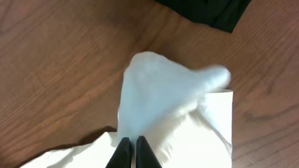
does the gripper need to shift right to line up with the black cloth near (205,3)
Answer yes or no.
Yes.

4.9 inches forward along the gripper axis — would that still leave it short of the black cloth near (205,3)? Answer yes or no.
Yes.

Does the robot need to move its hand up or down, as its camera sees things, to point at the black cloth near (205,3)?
up

